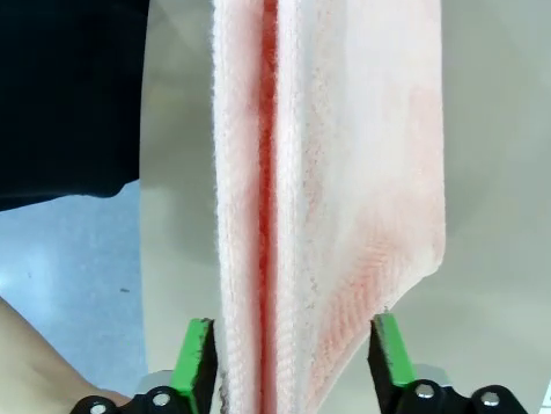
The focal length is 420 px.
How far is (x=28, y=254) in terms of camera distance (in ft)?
6.076

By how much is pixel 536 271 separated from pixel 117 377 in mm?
1874

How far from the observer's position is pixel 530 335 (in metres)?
0.449

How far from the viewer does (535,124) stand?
41.9 centimetres

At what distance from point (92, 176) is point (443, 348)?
0.524 m

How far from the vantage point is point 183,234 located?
56.7 cm

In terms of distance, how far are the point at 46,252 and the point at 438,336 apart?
1.854 meters

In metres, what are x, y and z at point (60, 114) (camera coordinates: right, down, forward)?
(-0.256, -0.112, 0.450)

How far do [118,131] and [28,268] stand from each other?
5.635ft

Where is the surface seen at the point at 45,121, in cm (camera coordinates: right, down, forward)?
(-26.6, -10.0, 43.1)

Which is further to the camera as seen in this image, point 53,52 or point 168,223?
point 168,223

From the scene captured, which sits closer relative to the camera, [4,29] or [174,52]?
[4,29]

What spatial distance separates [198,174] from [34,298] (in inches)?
72.05

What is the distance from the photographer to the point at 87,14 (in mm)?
445

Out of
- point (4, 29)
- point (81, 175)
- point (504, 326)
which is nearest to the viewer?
point (4, 29)

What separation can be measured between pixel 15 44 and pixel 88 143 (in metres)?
0.177

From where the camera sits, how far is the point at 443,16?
1.420ft

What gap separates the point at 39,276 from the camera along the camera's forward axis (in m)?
1.847

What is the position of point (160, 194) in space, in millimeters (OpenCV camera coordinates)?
(-160, -18, 570)

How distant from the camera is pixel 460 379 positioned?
0.483m

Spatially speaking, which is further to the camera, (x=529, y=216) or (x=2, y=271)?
(x=2, y=271)

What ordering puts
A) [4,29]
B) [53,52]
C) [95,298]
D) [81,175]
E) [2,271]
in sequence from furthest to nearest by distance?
[2,271]
[95,298]
[81,175]
[53,52]
[4,29]

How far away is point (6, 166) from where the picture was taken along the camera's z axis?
401mm
